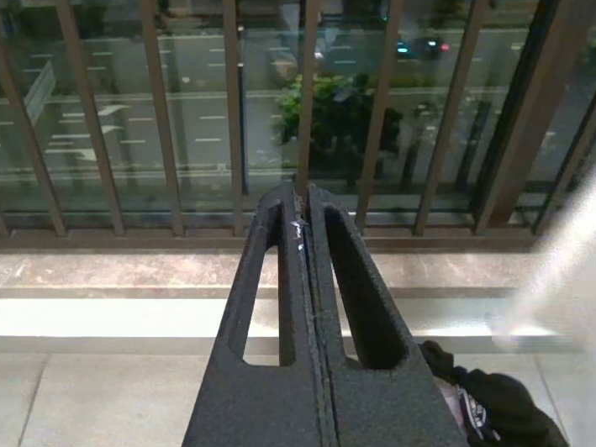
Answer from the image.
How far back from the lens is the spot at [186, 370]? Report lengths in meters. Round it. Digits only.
1.26
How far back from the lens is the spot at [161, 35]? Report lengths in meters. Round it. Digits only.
0.85
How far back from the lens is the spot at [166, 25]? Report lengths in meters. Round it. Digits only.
0.84
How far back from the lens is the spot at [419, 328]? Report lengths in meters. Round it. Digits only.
1.26
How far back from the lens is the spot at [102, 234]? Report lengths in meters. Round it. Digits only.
1.12
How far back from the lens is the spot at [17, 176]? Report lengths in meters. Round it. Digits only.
1.04
